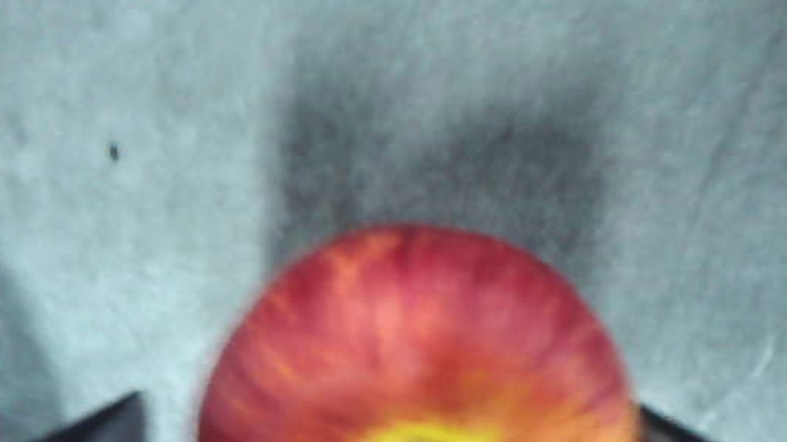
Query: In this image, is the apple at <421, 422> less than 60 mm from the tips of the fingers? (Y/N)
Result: Y
